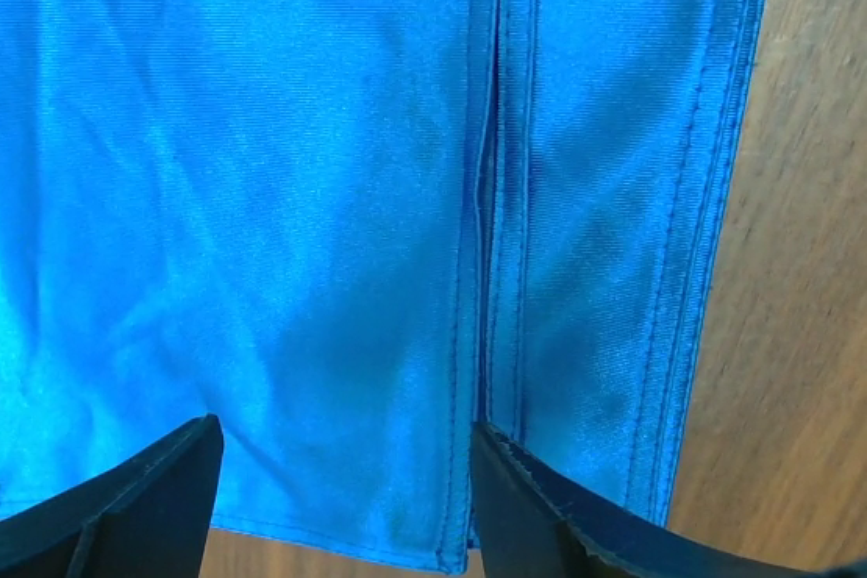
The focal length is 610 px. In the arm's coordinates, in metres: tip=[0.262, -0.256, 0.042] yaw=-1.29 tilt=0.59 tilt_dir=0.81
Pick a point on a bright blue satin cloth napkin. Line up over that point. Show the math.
Bright blue satin cloth napkin: at (352, 203)
Going straight down, the gripper lands at: (377, 390)
Offset right in the picture ≈ -0.006 m
Offset up in the picture ≈ 0.052 m
Picture right, in the arm's axes = (cos(yaw), sin(yaw)) = (cos(-1.29), sin(-1.29)) = (0.277, -0.961)
Picture up, in the arm's axes = (-sin(yaw), cos(yaw)) = (0.961, 0.277)
Move = offset right × picture right + offset up × picture up = -0.006 × (0.277, -0.961) + 0.052 × (0.961, 0.277) = (0.048, 0.020) m
Goal = tip + move = (0.262, -0.256) + (0.048, 0.020) = (0.310, -0.236) m
Distance to move = √(0.048² + 0.020²) = 0.052 m
Already lined up (within 0.02 m)? 0.052 ≥ 0.02, so no
